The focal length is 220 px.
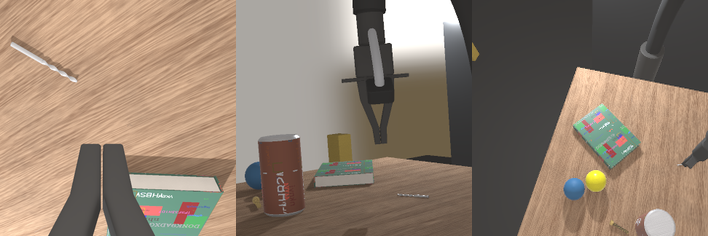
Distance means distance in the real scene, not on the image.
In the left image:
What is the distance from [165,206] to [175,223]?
0.136ft

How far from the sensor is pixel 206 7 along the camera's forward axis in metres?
0.157

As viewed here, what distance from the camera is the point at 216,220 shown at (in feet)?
1.055

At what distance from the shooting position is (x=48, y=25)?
0.521 feet

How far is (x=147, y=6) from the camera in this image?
15.5 centimetres

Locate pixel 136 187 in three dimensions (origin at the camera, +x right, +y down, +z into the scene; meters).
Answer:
(0.019, 0.075, 0.243)

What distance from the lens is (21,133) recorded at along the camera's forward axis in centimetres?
21.7

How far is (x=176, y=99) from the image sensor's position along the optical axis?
0.657 feet

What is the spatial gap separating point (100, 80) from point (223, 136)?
0.450 feet

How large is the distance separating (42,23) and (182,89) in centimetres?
12.4

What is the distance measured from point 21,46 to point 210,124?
0.183 metres

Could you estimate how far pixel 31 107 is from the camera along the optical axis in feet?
0.654

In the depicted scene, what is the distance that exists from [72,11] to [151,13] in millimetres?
56

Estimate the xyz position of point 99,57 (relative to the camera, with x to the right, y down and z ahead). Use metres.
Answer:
(-0.015, -0.048, 0.175)

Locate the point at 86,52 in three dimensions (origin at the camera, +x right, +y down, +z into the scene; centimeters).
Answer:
(-2.5, -5.1, 17.2)

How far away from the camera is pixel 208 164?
0.827ft

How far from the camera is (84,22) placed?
0.159 meters
